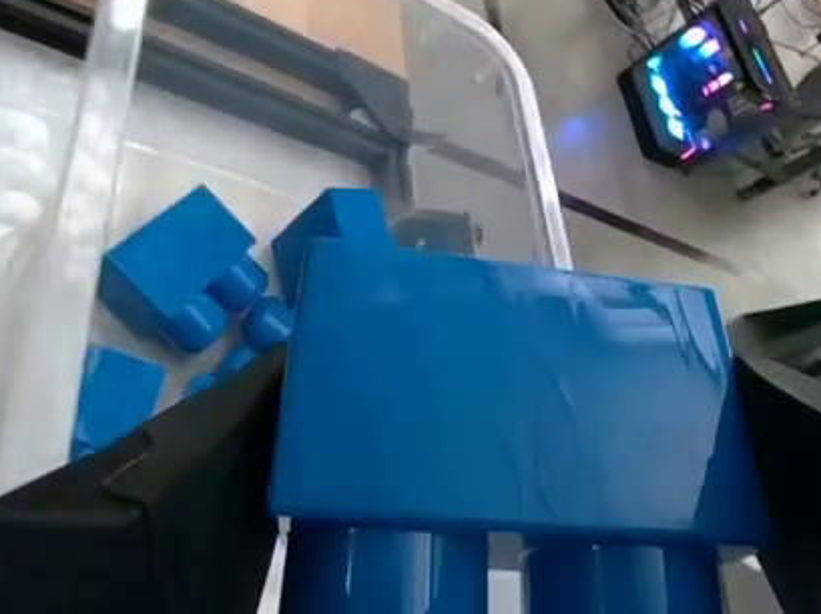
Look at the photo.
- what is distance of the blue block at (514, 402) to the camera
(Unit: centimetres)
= 8.4
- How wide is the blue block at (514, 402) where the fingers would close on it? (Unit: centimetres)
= 3.6
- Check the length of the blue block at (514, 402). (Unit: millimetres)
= 61
